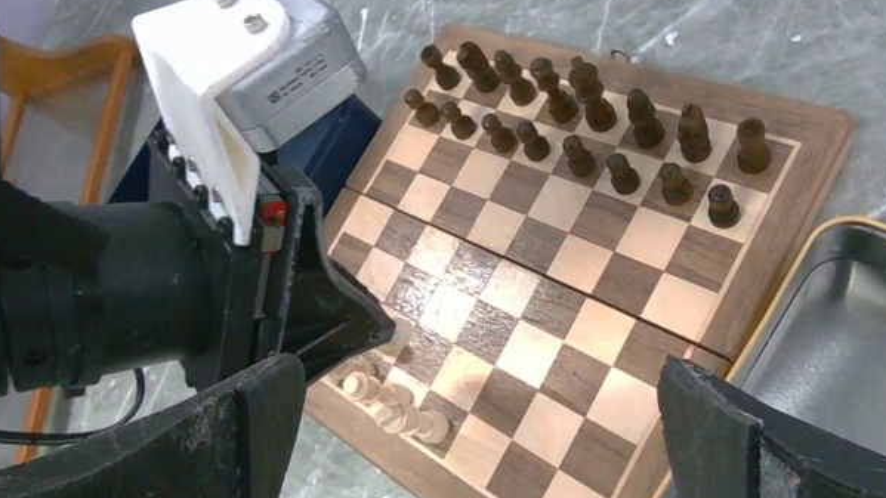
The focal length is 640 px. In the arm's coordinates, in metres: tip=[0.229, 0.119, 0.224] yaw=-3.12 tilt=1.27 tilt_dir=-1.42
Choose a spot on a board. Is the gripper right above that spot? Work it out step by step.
Board: at (559, 281)
Where the gripper would land: (650, 464)
Error right in the image ~ -0.043 m
Error up in the image ~ 0.103 m
Image right, in the arm's axes = (cos(yaw), sin(yaw)) = (cos(-3.12), sin(-3.12)) = (-1.000, -0.022)
Image up, in the arm's axes = (-sin(yaw), cos(yaw)) = (0.022, -1.000)
Move = error right * image right + error up * image up = -0.043 * (-1.000, -0.022) + 0.103 * (0.022, -1.000) = (0.045, -0.102) m
New position = tip + move = (0.229, 0.119) + (0.045, -0.102) = (0.274, 0.017) m
Distance to move = sqrt(0.045**2 + (-0.102)**2) = 0.111 m
Lined up (within 0.02 m)? 0.111 >= 0.02, so no
